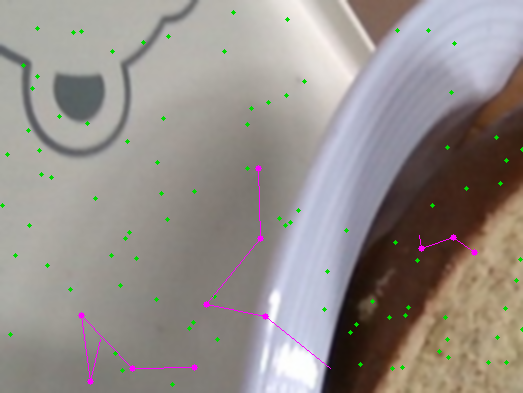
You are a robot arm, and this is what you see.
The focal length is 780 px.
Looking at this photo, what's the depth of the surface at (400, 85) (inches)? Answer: 5.7 in
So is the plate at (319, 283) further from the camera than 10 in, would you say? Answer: No
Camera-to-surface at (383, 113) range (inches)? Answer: 5.6 in
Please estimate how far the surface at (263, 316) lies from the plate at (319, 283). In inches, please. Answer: 0.5 in
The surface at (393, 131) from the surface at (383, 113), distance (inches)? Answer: 0.2 in
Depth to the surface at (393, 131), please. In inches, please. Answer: 5.7 in
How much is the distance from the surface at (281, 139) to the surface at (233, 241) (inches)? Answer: 1.7 in
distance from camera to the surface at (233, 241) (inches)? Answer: 10.6 in
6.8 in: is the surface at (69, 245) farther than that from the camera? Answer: Yes
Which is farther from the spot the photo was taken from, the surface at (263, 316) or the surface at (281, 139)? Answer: The surface at (281, 139)
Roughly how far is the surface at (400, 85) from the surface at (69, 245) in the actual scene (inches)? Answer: 4.3 in
